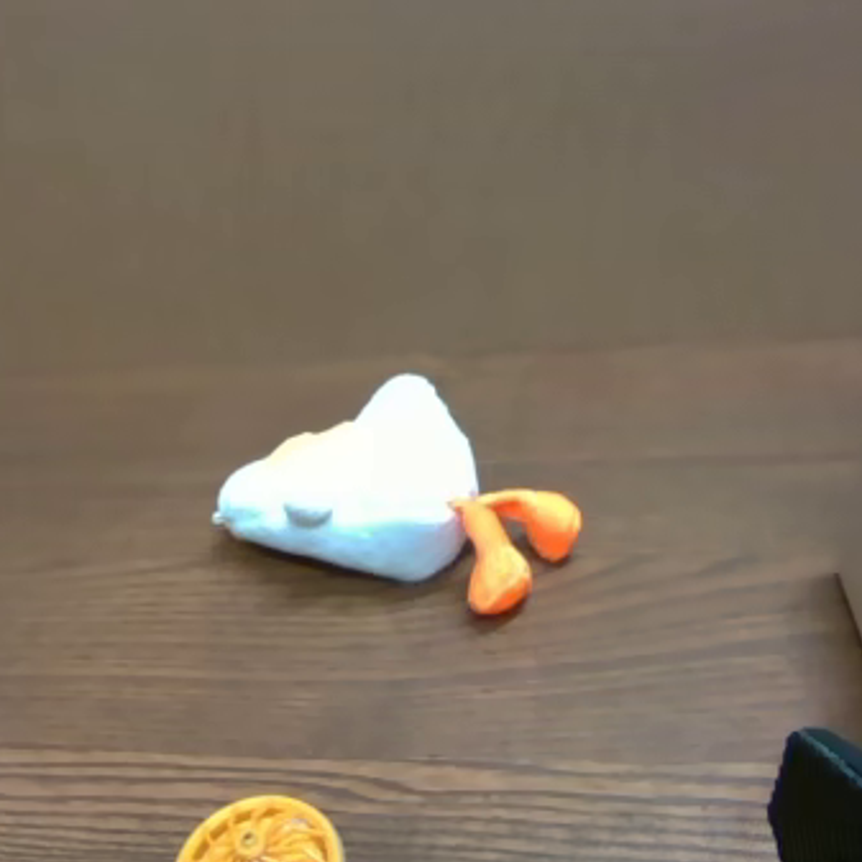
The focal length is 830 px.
Question: In the robot's wrist image, does the tool tip move up or down to aim at the yellow disc located at (262,855)?
(1) down
(2) up
Answer: 1

Question: how far left or right do the fingers have to go to be in line with the yellow disc located at (262,855)
(1) right 3 cm
(2) left 3 cm
Answer: 2

Question: How far ahead of the fingertips is the yellow disc located at (262,855), measured along the gripper's pointing direction?
(1) 10 cm
(2) 17 cm
Answer: 1

